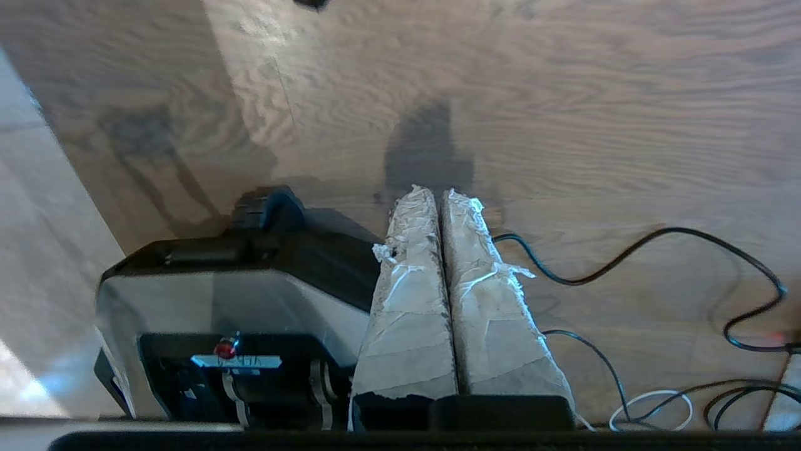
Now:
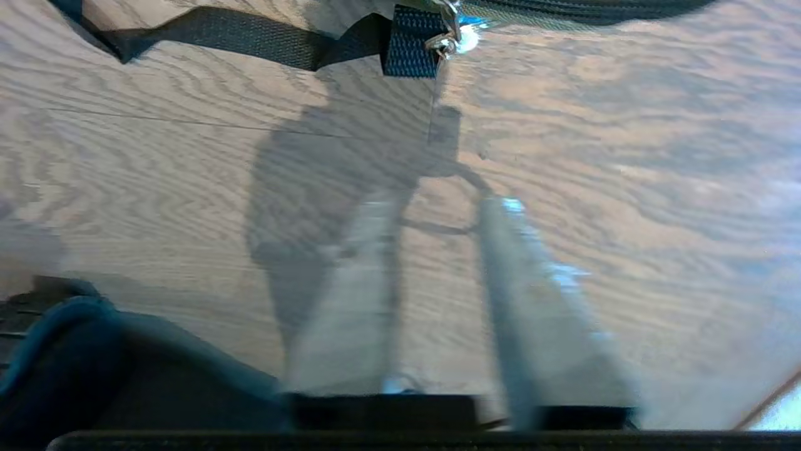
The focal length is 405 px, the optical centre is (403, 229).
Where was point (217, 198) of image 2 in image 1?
[366, 95]
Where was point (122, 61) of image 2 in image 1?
[315, 13]
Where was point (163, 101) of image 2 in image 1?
[335, 33]
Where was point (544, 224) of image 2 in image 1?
[585, 60]
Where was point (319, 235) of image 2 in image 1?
[432, 109]
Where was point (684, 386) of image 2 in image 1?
[757, 199]
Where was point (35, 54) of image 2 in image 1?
[272, 23]
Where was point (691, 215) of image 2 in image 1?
[696, 23]
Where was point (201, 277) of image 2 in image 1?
[358, 164]
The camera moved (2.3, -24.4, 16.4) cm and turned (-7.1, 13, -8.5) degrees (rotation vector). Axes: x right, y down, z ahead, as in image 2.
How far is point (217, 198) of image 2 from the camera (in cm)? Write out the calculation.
Same point in image 1: (366, 95)
Lens distortion: small
Without the rotation = (366, 95) rotated by (7.1, -13, 8.5) degrees = (292, 17)
Parallax in y = 17 - 198 = -181 px
Pixels from centre = 17 - 229 = -212 px
Depth = (focal length * move down - pixels from centre * move ahead) / parallax = (405 * (-24.4) - (-212) * 16.4) / (-181) = (-9882 - (-3476.8)) / (-181) = -6405.2 / (-181) = 35.4 cm
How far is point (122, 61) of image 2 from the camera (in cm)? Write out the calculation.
Same point in image 1: (315, 13)
Lens distortion: small
Without the rotation = (315, 13) rotated by (7.1, -13, 8.5) degrees = (244, -96)
Parallax in y = -96 - 61 = -157 px
Pixels from centre = -96 - 229 = -325 px
Depth = (focal length * move down - pixels from centre * move ahead) / parallax = (405 * (-24.4) - (-325) * 16.4) / (-157) = (-9882 - (-5330)) / (-157) = -4552 / (-157) = 29.0 cm
